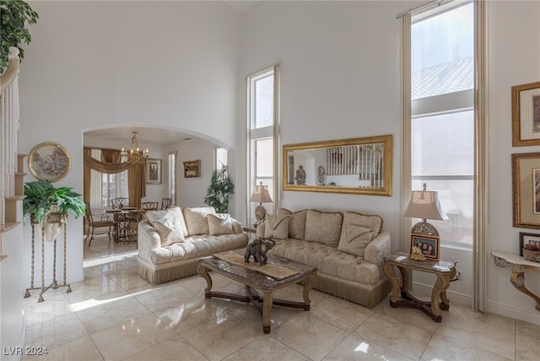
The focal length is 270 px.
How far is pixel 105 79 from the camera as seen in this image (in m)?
4.32

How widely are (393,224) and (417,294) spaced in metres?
0.94

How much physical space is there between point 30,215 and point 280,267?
3.32m

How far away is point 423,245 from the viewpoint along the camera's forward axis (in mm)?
3195

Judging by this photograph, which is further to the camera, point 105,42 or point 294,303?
point 105,42

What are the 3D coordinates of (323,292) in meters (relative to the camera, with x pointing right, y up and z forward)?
(0.71, -1.50, 3.55)

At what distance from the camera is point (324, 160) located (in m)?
4.64

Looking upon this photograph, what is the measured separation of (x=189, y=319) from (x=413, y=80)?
163 inches

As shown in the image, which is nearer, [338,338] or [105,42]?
[338,338]

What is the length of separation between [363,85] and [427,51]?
0.90 metres

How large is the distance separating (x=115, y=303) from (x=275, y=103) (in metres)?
4.18

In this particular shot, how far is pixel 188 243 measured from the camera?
4230 millimetres

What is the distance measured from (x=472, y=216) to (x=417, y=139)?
45.9 inches

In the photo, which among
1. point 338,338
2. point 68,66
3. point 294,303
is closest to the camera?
point 338,338

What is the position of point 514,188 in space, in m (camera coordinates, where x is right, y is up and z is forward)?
(2.68, -0.09, 2.92)

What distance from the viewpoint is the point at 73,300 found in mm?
3340

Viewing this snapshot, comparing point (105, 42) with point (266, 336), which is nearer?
point (266, 336)

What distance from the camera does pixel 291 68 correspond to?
16.8 feet

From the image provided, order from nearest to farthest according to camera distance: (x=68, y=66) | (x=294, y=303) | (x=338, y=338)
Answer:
(x=338, y=338)
(x=294, y=303)
(x=68, y=66)

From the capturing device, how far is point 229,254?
3.50m

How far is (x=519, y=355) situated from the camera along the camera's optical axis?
2297 millimetres

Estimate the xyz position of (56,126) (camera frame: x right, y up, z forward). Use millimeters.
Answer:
(-3125, 789, 3898)

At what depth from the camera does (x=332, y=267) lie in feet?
11.2
